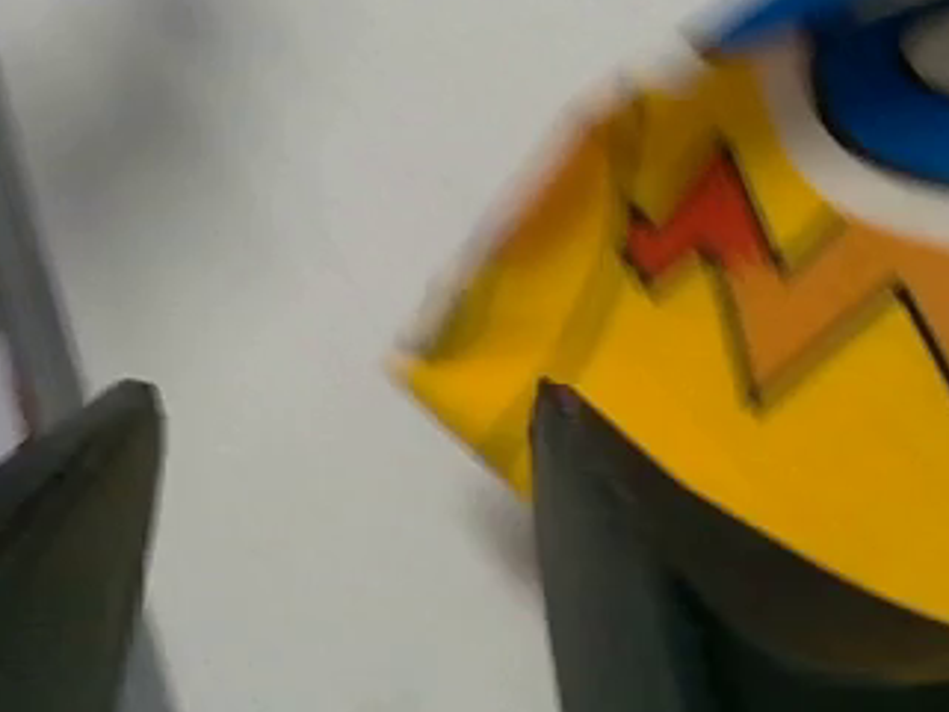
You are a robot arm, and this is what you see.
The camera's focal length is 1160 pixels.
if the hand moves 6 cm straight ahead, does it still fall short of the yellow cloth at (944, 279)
No.

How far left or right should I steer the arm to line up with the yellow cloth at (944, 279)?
Around 9.2 cm to the right.

